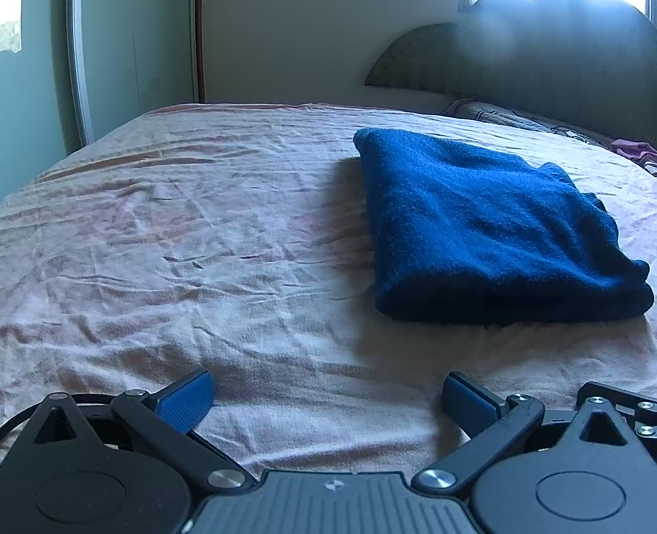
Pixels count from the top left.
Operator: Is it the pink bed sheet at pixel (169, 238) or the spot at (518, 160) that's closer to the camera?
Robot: Between the pink bed sheet at pixel (169, 238) and the spot at (518, 160), the one closer to the camera is the pink bed sheet at pixel (169, 238).
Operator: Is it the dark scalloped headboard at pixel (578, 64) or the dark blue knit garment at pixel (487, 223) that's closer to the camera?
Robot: Between the dark scalloped headboard at pixel (578, 64) and the dark blue knit garment at pixel (487, 223), the one closer to the camera is the dark blue knit garment.
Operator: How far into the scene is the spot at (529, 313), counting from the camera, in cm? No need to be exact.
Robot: Relative to the camera, the spot at (529, 313) sits at a depth of 17 centimeters.
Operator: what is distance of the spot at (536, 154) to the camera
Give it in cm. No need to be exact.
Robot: Looking through the camera, the spot at (536, 154) is about 51 centimeters away.
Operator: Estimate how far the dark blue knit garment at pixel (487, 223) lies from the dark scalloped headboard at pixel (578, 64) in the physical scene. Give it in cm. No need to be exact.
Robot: Straight-line distance, the dark scalloped headboard at pixel (578, 64) to the dark blue knit garment at pixel (487, 223): 164 centimeters.
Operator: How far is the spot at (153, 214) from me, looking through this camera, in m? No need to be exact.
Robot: Looking through the camera, the spot at (153, 214) is about 0.27 meters away.
